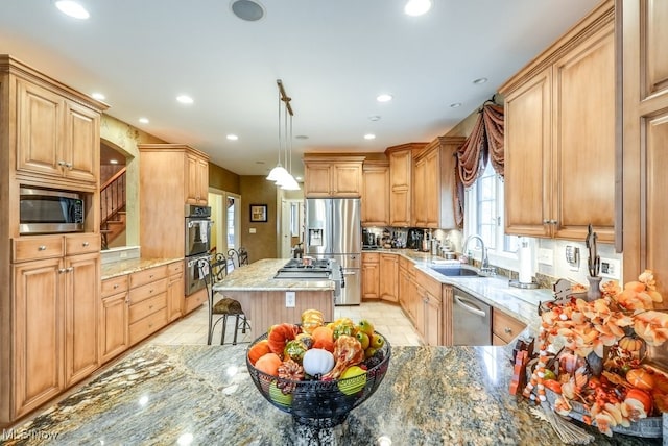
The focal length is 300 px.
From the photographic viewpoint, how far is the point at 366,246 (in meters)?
5.70

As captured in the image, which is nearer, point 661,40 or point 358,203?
point 661,40

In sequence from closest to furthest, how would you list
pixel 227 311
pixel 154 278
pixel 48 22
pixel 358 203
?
pixel 48 22
pixel 227 311
pixel 154 278
pixel 358 203

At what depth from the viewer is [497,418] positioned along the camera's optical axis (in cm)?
81

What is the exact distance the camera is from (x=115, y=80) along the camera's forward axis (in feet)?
9.29

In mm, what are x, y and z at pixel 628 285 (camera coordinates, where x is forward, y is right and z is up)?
(749, 729, -154)

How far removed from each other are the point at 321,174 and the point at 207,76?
2.75 metres

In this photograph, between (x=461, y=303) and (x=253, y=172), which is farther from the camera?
(x=253, y=172)

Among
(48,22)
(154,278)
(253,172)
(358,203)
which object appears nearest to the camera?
(48,22)

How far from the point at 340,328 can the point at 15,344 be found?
2.57 m

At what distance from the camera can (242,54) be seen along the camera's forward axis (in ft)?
7.80

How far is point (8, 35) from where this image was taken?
2178 millimetres

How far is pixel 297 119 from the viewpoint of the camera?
3.91 meters

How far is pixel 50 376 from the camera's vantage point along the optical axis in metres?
2.30

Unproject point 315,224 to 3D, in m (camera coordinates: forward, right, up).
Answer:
(5.21, -0.31, -0.03)

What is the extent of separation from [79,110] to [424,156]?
162 inches

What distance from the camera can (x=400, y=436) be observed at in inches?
29.4

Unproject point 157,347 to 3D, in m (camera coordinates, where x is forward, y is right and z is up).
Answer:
(1.30, -0.76, -0.54)

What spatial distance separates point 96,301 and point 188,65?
7.39ft

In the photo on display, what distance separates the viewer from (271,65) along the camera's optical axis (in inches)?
100

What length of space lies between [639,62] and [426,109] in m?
2.94

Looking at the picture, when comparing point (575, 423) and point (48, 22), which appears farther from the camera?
point (48, 22)

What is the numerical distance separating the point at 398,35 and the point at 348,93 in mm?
1026
